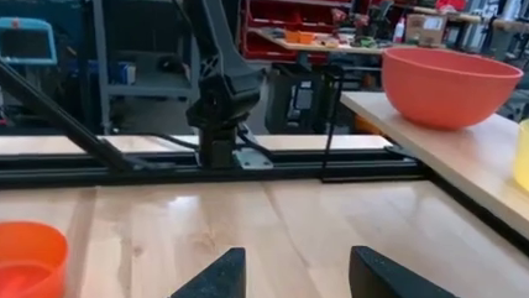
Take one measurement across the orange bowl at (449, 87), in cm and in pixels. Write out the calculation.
Actual size: about 12.9 cm
Opposite edges: (382, 78), (505, 101)
Size in pixels = sqrt((505 - 382)^2 + (101 - 78)^2) = 125 px
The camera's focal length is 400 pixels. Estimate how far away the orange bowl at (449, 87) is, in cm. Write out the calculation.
Depth = focal length * actual size / size in pixels = 400 * 12.9 / 125 = 41.3 cm
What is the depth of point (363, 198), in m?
0.59
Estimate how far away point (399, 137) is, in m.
0.43
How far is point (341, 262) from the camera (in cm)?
45.3
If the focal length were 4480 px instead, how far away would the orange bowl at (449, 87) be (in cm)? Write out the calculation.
Depth = focal length * actual size / size in pixels = 4480 * 12.9 / 125 = 462.3 cm
